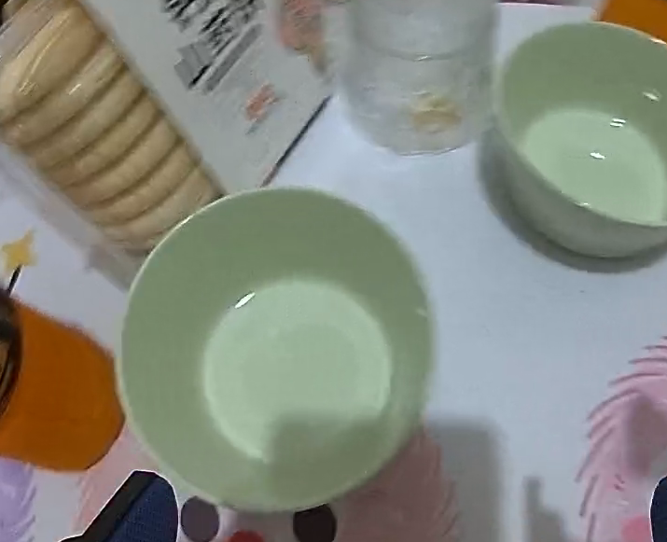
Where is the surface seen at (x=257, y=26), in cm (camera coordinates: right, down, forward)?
(-3.7, -10.9, 23.9)

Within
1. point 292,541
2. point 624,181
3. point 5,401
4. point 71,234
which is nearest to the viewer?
point 5,401

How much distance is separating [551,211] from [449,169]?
0.236 ft

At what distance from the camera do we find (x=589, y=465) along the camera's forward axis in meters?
0.216

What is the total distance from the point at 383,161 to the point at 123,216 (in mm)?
129

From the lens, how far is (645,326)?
0.775 feet

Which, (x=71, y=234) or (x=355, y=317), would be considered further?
(x=71, y=234)

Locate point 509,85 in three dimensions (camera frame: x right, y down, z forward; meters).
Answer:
(0.075, -0.083, 0.235)

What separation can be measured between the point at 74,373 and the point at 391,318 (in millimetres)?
130

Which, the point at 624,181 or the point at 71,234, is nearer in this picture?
the point at 624,181

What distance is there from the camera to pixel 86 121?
0.197m

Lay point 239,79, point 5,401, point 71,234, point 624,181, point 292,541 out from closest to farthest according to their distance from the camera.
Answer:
point 5,401 → point 292,541 → point 239,79 → point 624,181 → point 71,234

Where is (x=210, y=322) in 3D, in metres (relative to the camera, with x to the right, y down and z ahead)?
(-0.054, 0.022, 0.244)

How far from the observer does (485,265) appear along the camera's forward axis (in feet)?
0.843

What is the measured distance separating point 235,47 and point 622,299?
209 millimetres

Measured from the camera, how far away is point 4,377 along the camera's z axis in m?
0.162

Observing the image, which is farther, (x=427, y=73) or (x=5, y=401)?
(x=427, y=73)

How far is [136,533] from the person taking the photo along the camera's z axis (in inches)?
3.50

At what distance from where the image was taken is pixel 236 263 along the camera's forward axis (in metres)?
0.238

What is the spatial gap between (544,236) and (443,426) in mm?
103

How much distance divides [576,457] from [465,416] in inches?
2.05

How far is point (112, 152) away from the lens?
0.213 metres

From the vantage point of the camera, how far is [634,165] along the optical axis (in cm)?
26.6
